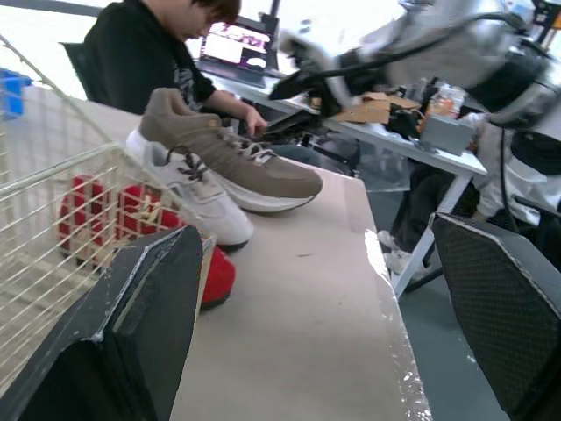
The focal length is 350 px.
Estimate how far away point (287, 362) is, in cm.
27.5
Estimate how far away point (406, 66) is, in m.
0.323
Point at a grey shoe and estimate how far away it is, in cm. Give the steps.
Location: (261, 181)
Opposite edges: (146, 111), (304, 204)
Size in the image = √((304 - 146)² + (204 - 111)²) = 183 px
True size ≈ 23.4 cm
Depth = focal length · true size / size in the image = 350 · 23.4 / 183 = 44.8 cm
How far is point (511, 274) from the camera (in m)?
0.067
